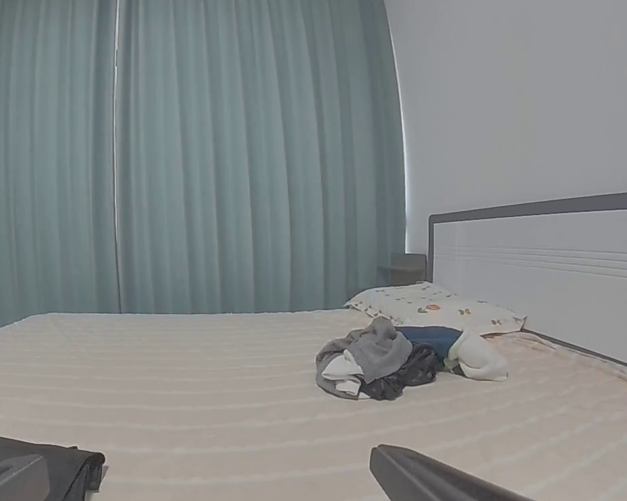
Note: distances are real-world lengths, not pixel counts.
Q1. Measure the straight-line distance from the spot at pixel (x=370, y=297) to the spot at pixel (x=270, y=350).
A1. 0.690 m

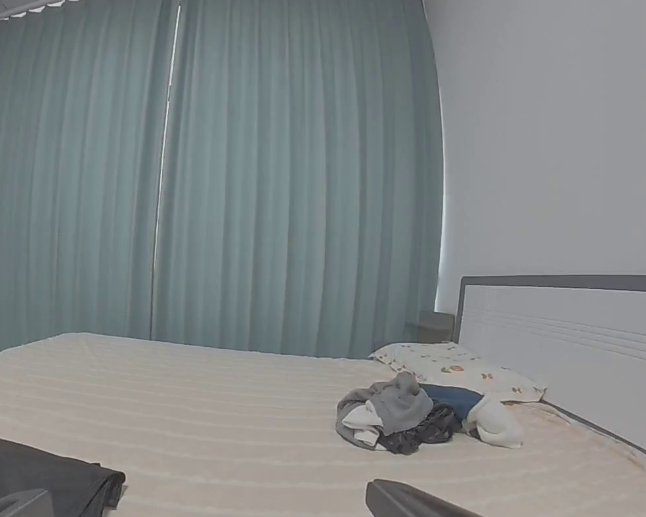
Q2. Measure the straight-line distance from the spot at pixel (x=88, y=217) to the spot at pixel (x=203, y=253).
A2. 0.780 m

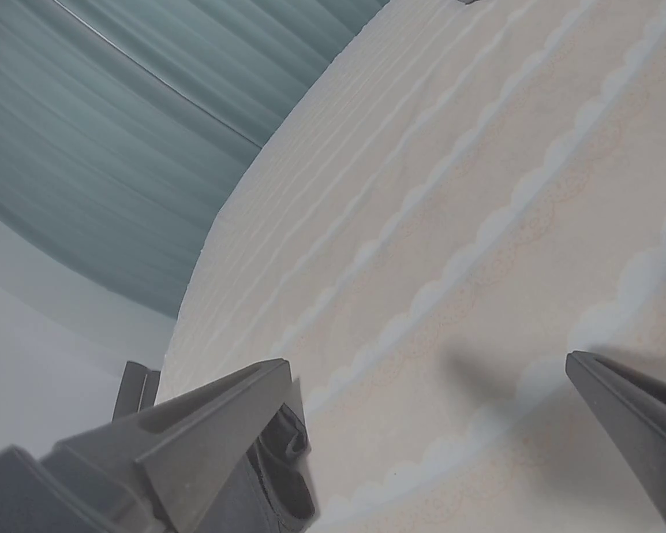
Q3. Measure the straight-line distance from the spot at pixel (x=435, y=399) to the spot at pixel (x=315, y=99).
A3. 0.895 m

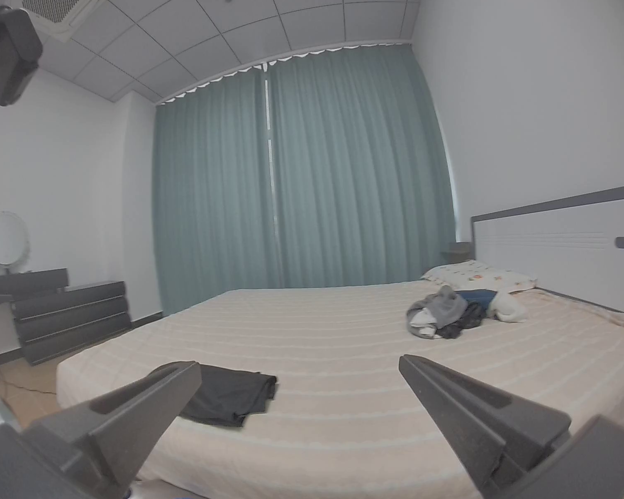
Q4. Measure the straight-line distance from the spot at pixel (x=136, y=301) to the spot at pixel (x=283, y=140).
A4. 2.377 m

